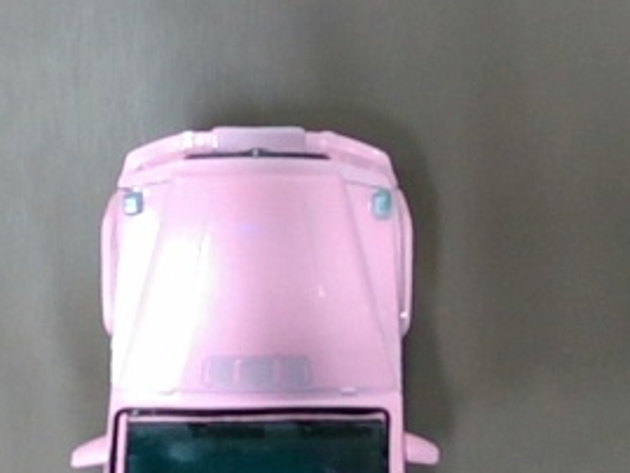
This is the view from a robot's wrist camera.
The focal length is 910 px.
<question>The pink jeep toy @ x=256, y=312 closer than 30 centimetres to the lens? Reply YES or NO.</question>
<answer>YES.</answer>
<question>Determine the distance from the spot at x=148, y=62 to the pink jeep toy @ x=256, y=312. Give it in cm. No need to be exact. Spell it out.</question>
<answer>Seven centimetres.</answer>
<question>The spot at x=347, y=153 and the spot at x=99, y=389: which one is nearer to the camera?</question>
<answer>The spot at x=347, y=153.</answer>
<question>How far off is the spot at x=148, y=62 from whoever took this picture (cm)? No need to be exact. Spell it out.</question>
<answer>Nineteen centimetres.</answer>
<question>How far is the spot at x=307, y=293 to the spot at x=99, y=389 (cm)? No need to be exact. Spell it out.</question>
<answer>Eight centimetres.</answer>
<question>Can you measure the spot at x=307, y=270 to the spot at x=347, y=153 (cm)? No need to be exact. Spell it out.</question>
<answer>Two centimetres.</answer>
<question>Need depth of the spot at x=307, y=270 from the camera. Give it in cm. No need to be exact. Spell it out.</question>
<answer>Fourteen centimetres.</answer>
